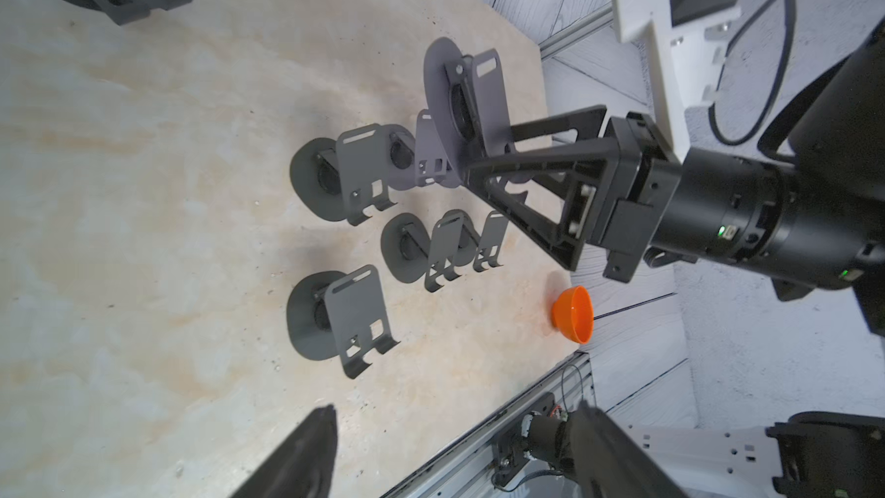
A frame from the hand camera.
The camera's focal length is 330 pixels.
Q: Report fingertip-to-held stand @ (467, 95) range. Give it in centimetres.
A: 14.6
